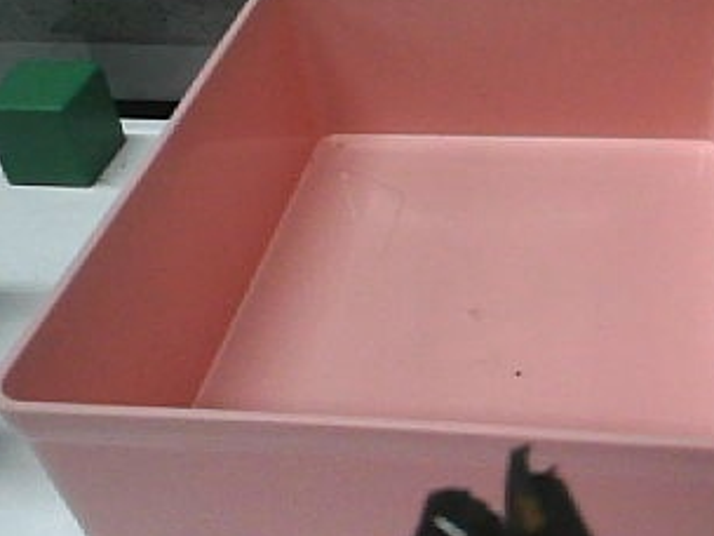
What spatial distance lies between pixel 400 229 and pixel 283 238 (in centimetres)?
5.8

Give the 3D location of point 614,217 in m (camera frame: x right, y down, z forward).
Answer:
(0.125, -0.025, 0.551)

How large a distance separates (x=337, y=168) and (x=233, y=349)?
142 mm

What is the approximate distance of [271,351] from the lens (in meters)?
0.51

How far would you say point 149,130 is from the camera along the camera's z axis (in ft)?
2.23

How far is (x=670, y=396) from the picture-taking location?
1.500ft

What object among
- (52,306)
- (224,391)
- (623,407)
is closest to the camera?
(52,306)

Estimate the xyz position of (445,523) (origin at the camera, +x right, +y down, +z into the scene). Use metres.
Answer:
(0.008, 0.023, 0.104)

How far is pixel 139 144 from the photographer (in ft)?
2.19

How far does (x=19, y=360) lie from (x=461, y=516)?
0.30 m

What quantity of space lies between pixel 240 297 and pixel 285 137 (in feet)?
0.32

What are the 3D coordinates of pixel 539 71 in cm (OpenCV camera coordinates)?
(9.4, -10.1, 58.9)

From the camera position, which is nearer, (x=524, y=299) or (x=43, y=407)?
(x=43, y=407)

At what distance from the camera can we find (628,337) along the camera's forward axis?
48.7 centimetres

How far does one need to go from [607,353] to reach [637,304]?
34 millimetres

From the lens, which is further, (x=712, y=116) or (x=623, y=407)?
(x=712, y=116)

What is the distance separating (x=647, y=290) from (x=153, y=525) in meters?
0.24

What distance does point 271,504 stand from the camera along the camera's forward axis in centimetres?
36.8

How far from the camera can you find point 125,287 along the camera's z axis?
1.442ft

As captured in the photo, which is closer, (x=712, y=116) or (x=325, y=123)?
(x=712, y=116)

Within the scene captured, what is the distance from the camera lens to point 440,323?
510 mm

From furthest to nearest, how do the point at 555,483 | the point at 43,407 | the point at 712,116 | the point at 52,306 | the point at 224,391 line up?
1. the point at 712,116
2. the point at 224,391
3. the point at 52,306
4. the point at 43,407
5. the point at 555,483

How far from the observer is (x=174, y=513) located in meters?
0.38
